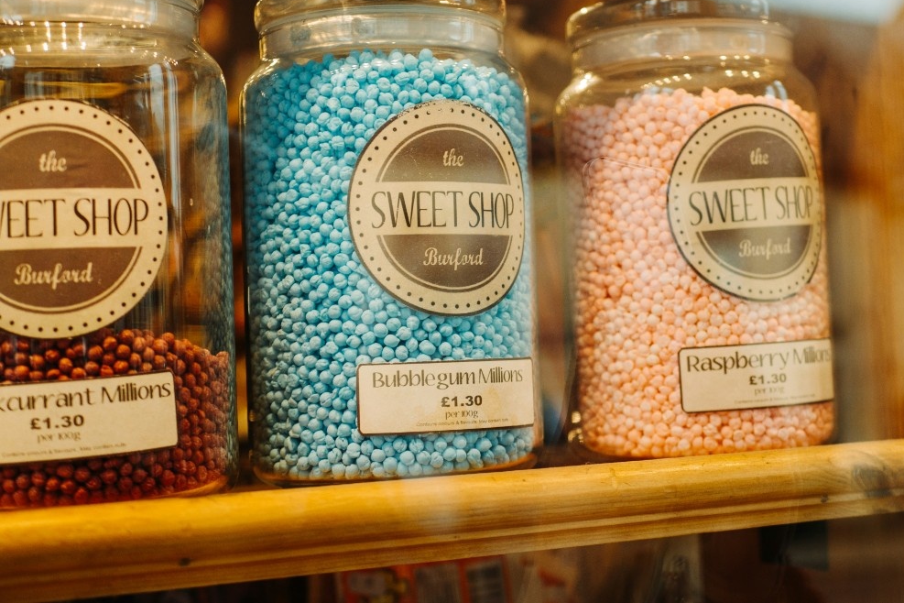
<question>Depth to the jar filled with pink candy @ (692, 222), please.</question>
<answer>The jar filled with pink candy @ (692, 222) sits about 82.2 centimetres away.</answer>
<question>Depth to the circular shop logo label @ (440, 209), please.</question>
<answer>The circular shop logo label @ (440, 209) sits about 76.4 centimetres away.</answer>
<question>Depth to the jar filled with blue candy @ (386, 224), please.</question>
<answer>The jar filled with blue candy @ (386, 224) sits about 75.7 centimetres away.</answer>
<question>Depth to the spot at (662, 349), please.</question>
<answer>The spot at (662, 349) sits about 81.8 centimetres away.</answer>
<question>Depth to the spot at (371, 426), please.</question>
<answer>The spot at (371, 426) sits about 74.8 centimetres away.</answer>
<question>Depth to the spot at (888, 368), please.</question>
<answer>The spot at (888, 368) sits about 90.2 centimetres away.</answer>
